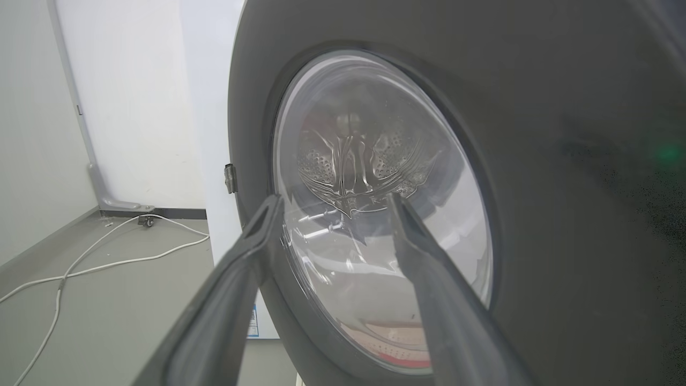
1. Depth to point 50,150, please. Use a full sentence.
The camera is separated from point 50,150 by 33 inches.
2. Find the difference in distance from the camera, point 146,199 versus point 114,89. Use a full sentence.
With point 114,89 set to zero depth, point 146,199 sits at 7 inches.
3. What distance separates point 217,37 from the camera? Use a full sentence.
Point 217,37 has a depth from the camera of 15 inches.
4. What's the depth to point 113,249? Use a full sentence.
The distance between the lens and point 113,249 is 37 inches.
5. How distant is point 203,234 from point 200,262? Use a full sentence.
From point 200,262 to point 203,234 it is 7 inches.
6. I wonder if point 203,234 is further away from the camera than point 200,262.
Yes
